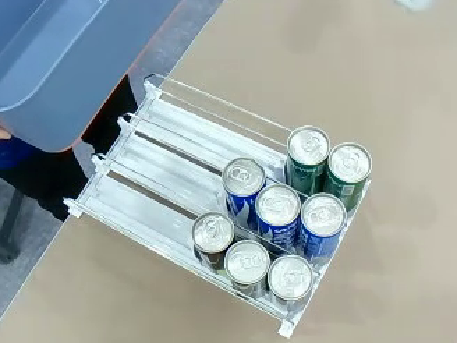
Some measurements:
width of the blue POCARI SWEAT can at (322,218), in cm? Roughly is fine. 5 cm.
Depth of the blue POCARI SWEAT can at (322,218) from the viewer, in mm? 546 mm.
